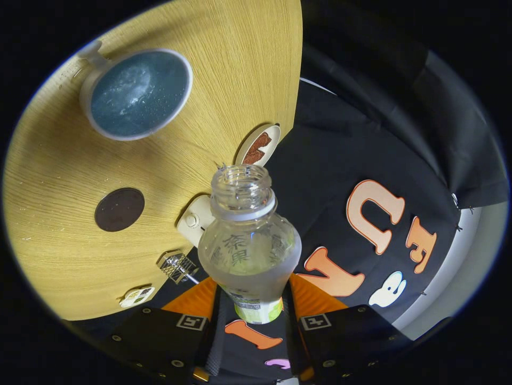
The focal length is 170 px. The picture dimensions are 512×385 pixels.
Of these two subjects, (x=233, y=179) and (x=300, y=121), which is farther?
(x=300, y=121)

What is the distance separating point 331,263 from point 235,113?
0.662m

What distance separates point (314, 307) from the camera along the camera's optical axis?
0.256 feet

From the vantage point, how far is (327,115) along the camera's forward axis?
797 millimetres

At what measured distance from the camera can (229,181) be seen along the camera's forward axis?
3.07 inches

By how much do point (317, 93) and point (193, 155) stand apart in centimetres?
92.4

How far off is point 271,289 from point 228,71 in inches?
13.14

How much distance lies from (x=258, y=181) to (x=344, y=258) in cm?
69.7

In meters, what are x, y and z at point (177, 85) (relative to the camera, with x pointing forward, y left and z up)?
(0.105, 0.063, 0.100)

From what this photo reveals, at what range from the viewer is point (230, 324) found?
1.806 ft

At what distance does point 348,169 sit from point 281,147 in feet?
1.100

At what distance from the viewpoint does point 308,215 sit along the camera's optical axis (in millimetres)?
660

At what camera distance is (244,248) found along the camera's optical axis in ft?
0.272

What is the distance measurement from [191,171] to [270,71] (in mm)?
316

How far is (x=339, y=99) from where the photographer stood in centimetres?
80.7

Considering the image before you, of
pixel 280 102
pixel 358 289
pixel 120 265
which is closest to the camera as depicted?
pixel 120 265

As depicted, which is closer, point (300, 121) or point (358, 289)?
point (358, 289)

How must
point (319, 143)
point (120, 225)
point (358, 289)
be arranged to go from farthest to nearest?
point (319, 143)
point (358, 289)
point (120, 225)

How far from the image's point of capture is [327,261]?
595 mm

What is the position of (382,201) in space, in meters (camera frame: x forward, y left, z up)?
(0.656, -0.587, -0.042)

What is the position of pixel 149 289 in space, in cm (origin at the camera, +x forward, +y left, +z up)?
(51.3, 44.5, -45.3)

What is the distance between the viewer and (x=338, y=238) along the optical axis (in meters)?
0.621
